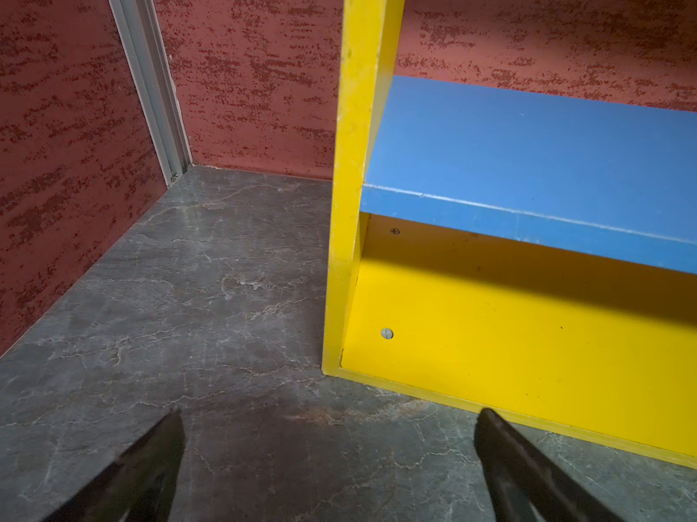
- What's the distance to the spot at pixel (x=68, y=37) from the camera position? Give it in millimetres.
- About 266 millimeters.
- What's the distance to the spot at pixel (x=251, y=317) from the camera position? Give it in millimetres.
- About 241 millimeters.
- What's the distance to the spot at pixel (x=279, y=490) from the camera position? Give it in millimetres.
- About 163 millimeters.
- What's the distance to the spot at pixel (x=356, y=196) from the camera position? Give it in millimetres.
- About 121 millimeters.
